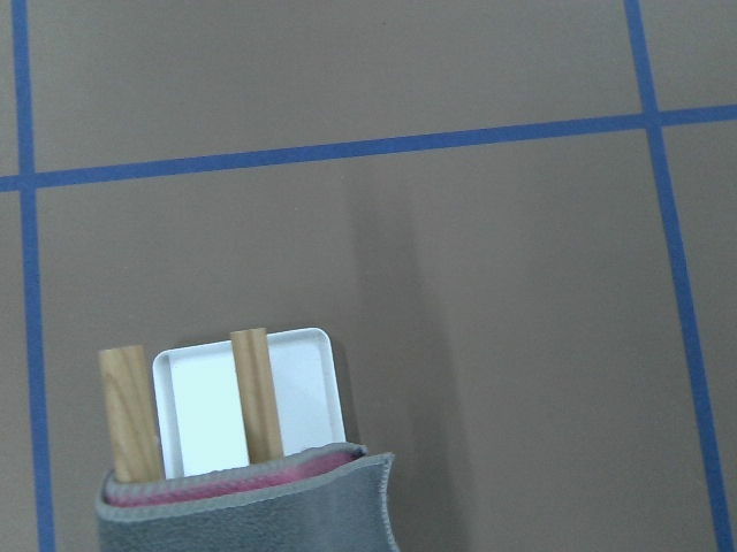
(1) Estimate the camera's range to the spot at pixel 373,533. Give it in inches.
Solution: 11.4 inches
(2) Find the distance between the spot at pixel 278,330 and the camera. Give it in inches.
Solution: 12.9 inches
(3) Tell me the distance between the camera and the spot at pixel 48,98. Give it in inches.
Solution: 13.5 inches
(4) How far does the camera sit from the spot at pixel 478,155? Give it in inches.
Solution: 13.4 inches
